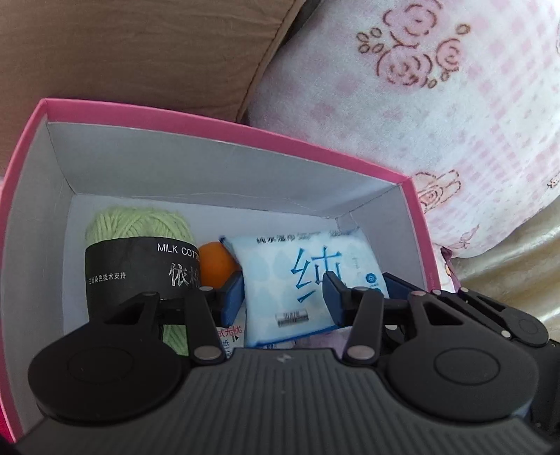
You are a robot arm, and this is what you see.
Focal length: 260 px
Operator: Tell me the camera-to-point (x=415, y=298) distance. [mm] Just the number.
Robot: 90
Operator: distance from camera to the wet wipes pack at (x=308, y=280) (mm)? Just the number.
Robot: 151
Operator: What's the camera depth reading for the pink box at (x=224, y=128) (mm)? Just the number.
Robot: 135
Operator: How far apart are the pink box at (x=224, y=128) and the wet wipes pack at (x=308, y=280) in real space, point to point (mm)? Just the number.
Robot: 100
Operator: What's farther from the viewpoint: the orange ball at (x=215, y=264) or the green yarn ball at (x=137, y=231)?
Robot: orange ball
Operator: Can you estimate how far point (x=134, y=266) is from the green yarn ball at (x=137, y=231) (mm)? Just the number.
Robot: 20
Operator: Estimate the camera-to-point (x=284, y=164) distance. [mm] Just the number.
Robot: 178
